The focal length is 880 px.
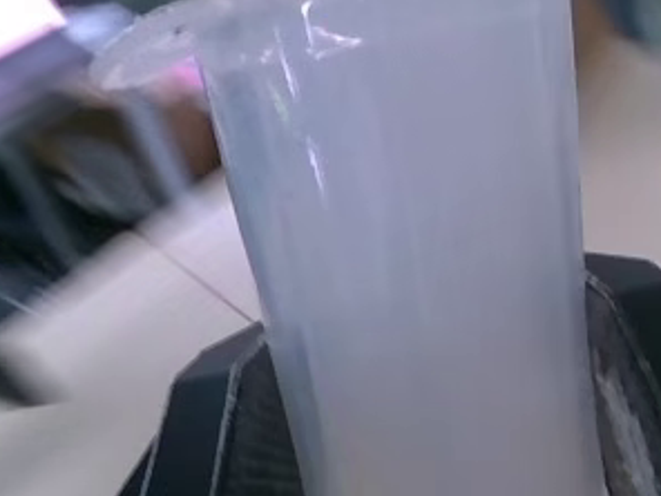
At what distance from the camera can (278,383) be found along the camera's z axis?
0.298 ft

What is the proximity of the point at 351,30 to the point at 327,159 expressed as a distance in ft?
0.038

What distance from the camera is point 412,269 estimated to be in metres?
0.081

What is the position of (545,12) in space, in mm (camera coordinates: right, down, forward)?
(19, -21, 79)

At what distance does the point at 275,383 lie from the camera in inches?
3.57

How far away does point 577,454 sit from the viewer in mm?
89

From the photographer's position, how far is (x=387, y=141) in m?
0.078

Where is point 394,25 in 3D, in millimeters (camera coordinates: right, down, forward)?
(5, -19, 75)

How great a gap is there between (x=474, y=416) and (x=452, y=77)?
3.2 cm

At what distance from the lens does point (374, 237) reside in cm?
8.0

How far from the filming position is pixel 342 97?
77 mm

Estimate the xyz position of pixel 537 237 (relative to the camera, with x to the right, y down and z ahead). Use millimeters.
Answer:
(19, -1, 82)

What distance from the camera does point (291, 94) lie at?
0.257 ft

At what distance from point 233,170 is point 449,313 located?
0.97 inches

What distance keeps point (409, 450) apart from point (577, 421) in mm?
18

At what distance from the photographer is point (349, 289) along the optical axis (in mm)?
82
